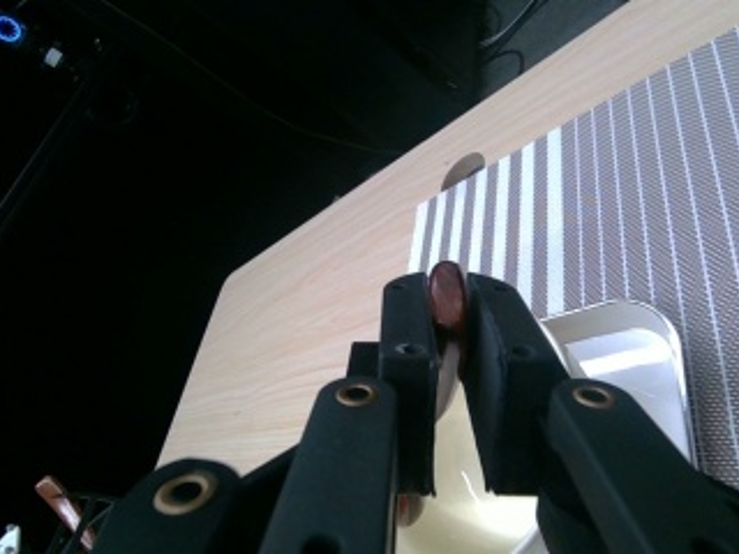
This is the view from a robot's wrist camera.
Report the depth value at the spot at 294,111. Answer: 161.4 cm.
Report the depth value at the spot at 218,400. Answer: 64.7 cm.
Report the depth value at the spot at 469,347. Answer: 9.9 cm.
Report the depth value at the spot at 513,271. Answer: 33.2 cm.
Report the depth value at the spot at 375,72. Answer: 162.4 cm.
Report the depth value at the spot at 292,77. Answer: 156.6 cm.
